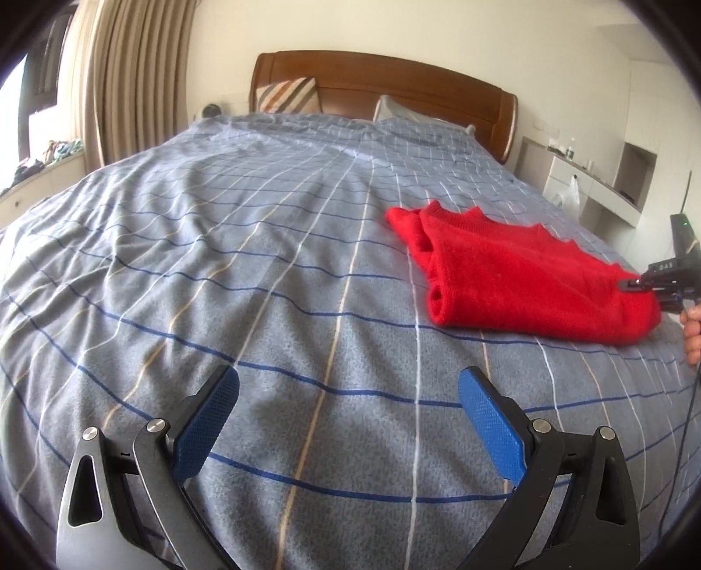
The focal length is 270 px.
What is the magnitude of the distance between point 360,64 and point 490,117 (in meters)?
0.908

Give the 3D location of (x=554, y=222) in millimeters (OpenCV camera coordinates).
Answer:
(482, -159, 479)

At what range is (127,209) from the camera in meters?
0.256

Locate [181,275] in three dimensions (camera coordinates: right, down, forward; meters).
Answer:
(-0.122, -0.012, 0.172)

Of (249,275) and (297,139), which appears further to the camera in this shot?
(297,139)

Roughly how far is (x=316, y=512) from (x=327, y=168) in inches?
20.61

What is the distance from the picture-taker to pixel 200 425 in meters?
0.070

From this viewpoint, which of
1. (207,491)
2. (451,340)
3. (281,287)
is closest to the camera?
(207,491)

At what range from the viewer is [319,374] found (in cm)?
12.9

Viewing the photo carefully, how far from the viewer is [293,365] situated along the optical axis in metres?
0.131

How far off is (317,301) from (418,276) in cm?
8.7

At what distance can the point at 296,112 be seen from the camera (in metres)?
1.369

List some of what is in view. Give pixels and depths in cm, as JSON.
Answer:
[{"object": "bed cover", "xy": [262, 262], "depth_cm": 20.0}, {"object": "wooden headboard", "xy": [373, 79], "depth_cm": 129.7}, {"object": "red sweater", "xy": [525, 280], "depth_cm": 18.4}, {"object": "striped cushion", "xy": [288, 94], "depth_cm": 131.6}]

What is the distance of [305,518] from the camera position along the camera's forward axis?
0.074 meters

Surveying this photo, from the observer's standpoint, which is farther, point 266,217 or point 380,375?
point 266,217

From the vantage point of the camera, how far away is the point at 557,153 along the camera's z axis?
119.1 cm

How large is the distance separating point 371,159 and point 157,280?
576 millimetres

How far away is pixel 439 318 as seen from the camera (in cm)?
16.2
